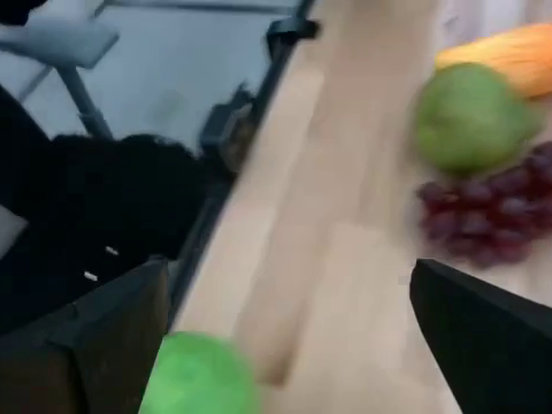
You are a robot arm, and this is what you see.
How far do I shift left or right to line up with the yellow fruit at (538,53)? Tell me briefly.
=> Taken left-right from the claw, the yellow fruit at (538,53) is located 8.4 inches right.
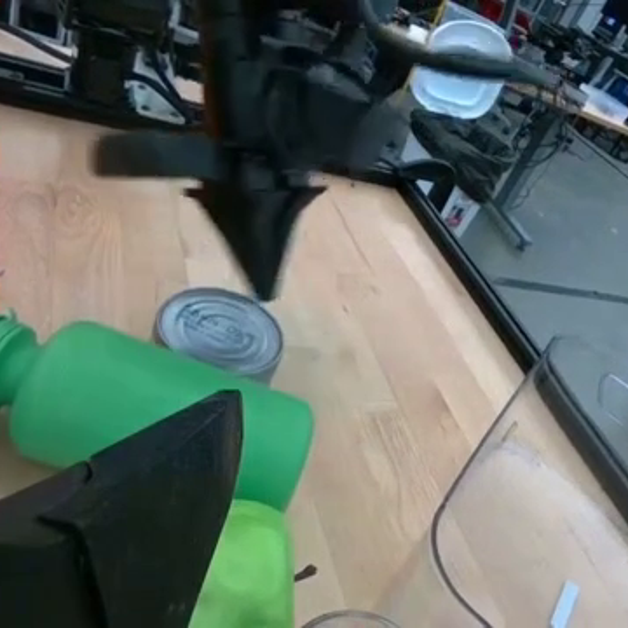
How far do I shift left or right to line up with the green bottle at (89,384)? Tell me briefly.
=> Taken left-right from the claw, the green bottle at (89,384) is located 5.8 inches left.
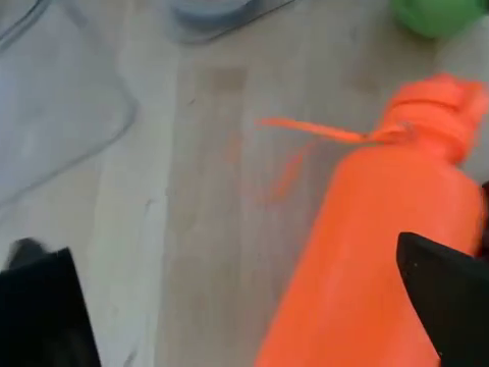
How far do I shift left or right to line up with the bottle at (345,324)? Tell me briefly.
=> Taken left-right from the claw, the bottle at (345,324) is located 0.7 inches right.
